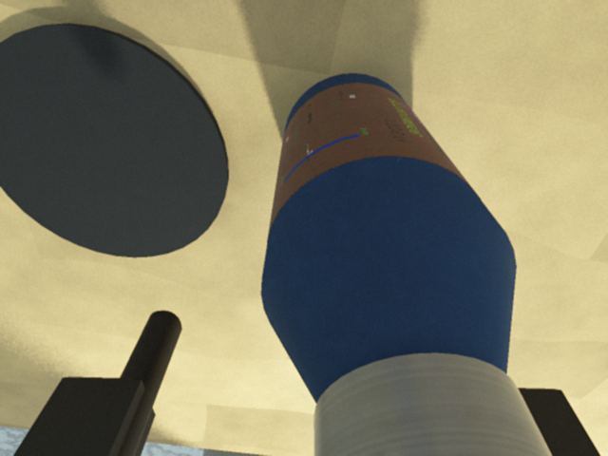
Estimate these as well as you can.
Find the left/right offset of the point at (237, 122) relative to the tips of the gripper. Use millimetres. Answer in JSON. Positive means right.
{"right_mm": -29}
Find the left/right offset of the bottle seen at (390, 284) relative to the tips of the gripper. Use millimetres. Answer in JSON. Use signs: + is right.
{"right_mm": 12}
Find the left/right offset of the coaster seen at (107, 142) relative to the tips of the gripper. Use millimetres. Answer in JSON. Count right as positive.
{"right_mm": -80}
